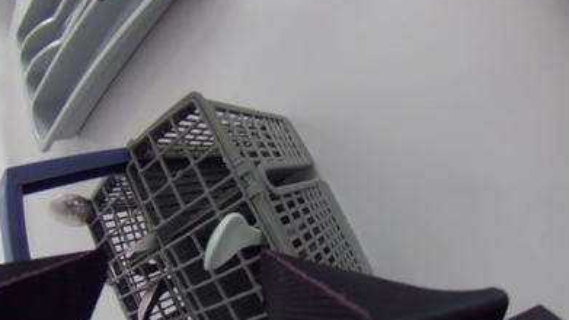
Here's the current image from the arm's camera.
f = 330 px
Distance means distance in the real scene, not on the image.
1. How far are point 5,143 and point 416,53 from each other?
Approximately 33.0 in.
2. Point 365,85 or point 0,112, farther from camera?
Point 0,112.
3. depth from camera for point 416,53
Approximately 9.1 in.
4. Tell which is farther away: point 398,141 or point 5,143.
Point 5,143.
